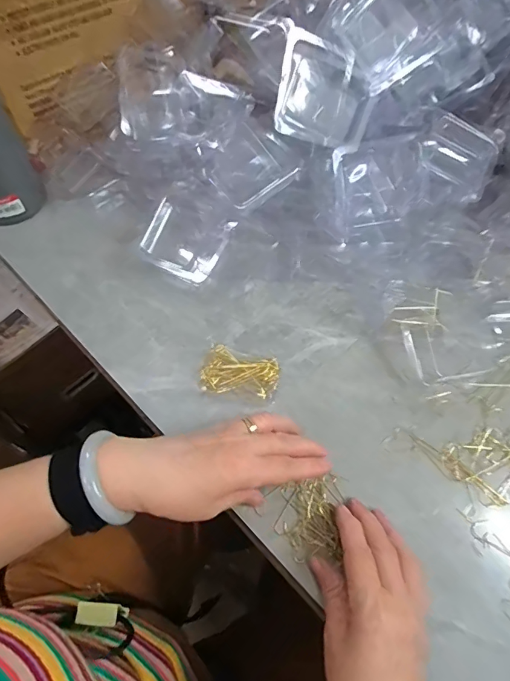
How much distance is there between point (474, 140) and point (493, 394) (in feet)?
0.914

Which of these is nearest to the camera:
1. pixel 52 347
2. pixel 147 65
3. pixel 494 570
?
pixel 494 570

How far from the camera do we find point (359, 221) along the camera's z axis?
1.610 ft

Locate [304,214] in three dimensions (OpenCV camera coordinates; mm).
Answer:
(57, -147, 498)

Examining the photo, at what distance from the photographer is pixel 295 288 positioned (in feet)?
1.563

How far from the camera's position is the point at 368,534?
0.327m

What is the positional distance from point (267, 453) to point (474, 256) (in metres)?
0.334

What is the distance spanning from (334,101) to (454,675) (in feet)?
1.718

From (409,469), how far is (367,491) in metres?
0.046

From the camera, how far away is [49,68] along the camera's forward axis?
0.492 meters

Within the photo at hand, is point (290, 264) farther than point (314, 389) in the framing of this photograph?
Yes

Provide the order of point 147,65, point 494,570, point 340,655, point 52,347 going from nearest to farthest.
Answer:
1. point 340,655
2. point 494,570
3. point 147,65
4. point 52,347

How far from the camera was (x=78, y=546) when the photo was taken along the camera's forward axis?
48.0 centimetres

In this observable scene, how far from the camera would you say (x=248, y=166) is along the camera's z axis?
18.82 inches

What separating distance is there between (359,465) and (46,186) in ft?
1.555

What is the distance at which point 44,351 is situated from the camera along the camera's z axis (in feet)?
2.715

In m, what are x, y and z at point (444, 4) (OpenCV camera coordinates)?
(0.200, -0.355, 0.452)

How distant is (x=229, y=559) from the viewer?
100.0cm

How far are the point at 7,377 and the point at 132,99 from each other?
0.568 meters

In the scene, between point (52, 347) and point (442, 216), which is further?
point (52, 347)

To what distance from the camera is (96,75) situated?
1.742 ft

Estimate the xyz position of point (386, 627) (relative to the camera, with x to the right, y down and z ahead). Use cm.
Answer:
(8.5, 18.5, 27.6)

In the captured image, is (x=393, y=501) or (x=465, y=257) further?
(x=465, y=257)
